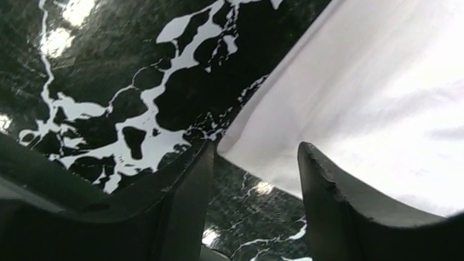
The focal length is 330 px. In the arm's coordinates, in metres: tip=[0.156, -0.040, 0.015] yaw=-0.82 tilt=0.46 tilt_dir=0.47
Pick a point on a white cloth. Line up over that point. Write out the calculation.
White cloth: pixel (406, 83)
Going straight down, the gripper lands at: (252, 143)
Error right in the image ≈ 0.071 m
Error up in the image ≈ 0.028 m
Image right, in the arm's axes = (cos(yaw), sin(yaw)) = (cos(-0.82), sin(-0.82)) = (0.682, -0.731)
Image up, in the arm's axes = (-sin(yaw), cos(yaw)) = (0.731, 0.682)
Move = error right * image right + error up * image up = 0.071 * (0.682, -0.731) + 0.028 * (0.731, 0.682) = (0.069, -0.033) m
New position = tip + move = (0.156, -0.040) + (0.069, -0.033) = (0.225, -0.073) m
Length of the move = sqrt(0.069^2 + (-0.033)^2) = 0.076 m
Lined up already (within 0.02 m)? 0.076 >= 0.02, so no
